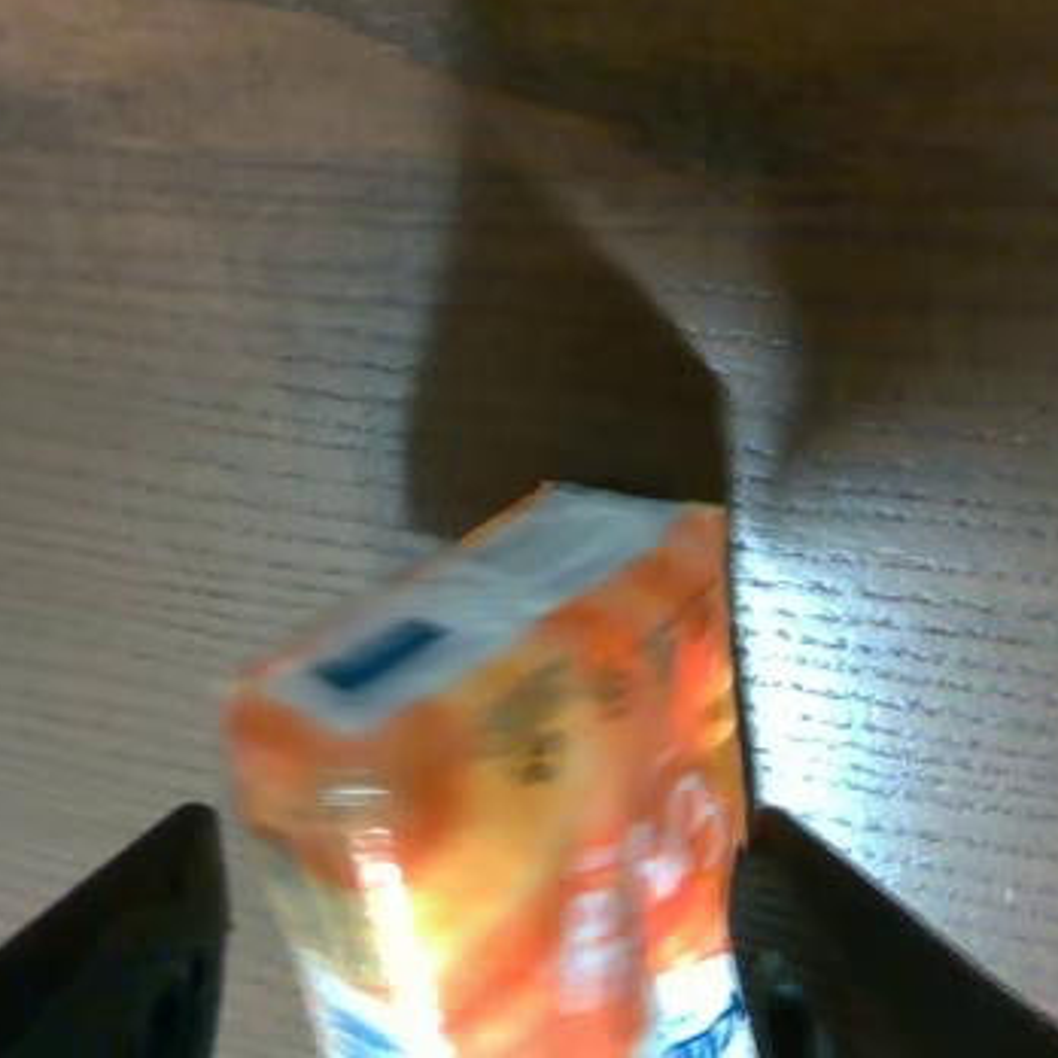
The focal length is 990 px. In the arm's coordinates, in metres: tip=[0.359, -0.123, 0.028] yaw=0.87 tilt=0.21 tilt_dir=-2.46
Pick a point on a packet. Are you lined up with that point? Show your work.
Packet: at (484, 734)
Spot straight below the gripper: (459, 860)
Offset right in the image ≈ 0.003 m
Offset up in the image ≈ 0.018 m
Image right, in the arm's axes = (cos(yaw), sin(yaw)) = (cos(0.87), sin(0.87)) = (0.645, 0.764)
Image up, in the arm's axes = (-sin(yaw), cos(yaw)) = (-0.764, 0.645)
Move = offset right × image right + offset up × image up = 0.003 × (0.645, 0.764) + 0.018 × (-0.764, 0.645) = (-0.012, 0.014) m
Target = tip + move = (0.359, -0.123) + (-0.012, 0.014) = (0.347, -0.109) m
Length of the move = √((-0.012)² + 0.014²) = 0.018 m
Lined up (within 0.02 m)? 0.018 < 0.02, so yes
